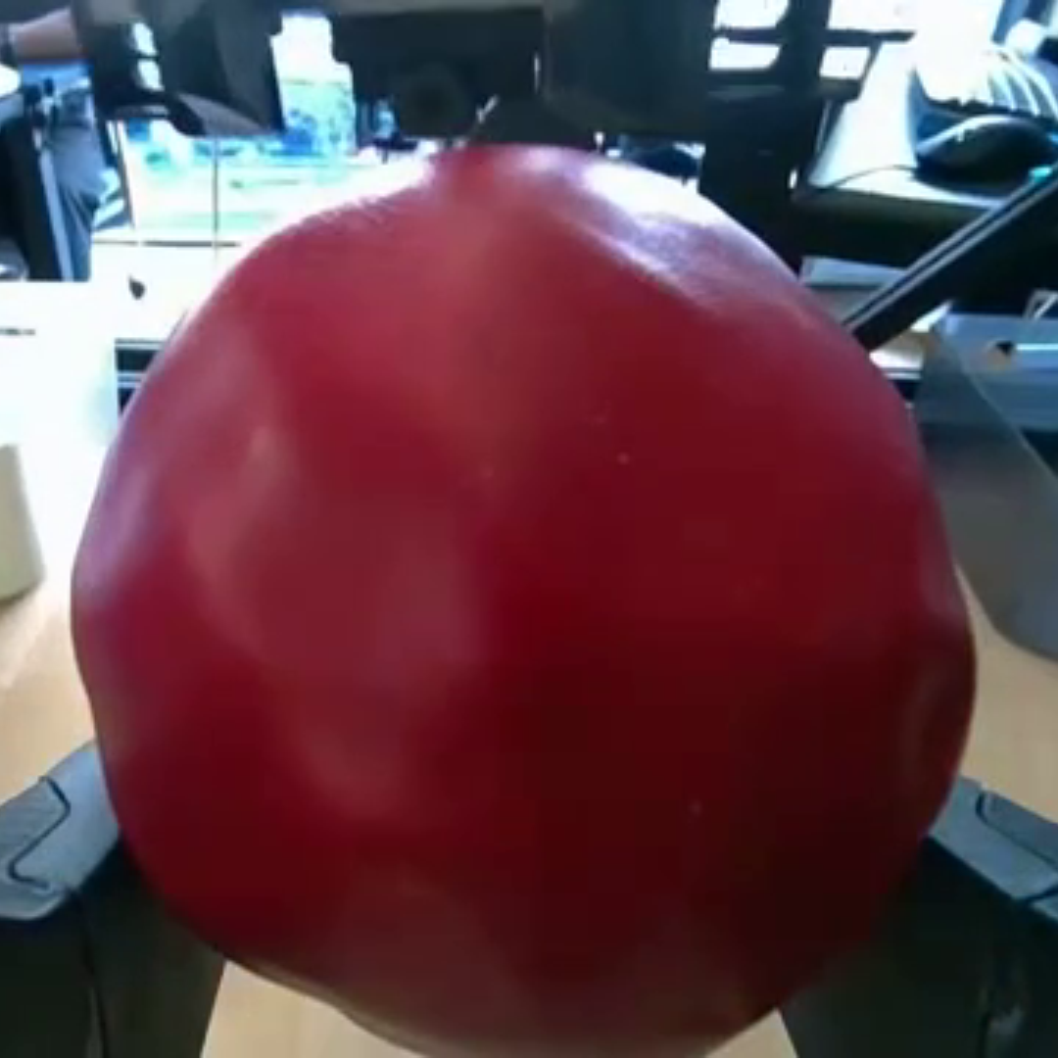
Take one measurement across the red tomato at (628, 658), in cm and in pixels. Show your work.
True span ≈ 6.3 cm
Edges: (130, 409), (935, 812)
Apparent span = √((935 - 130)² + (812 - 409)²) = 900 px
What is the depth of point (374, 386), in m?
0.06
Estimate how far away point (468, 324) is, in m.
0.06
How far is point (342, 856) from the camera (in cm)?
5.8
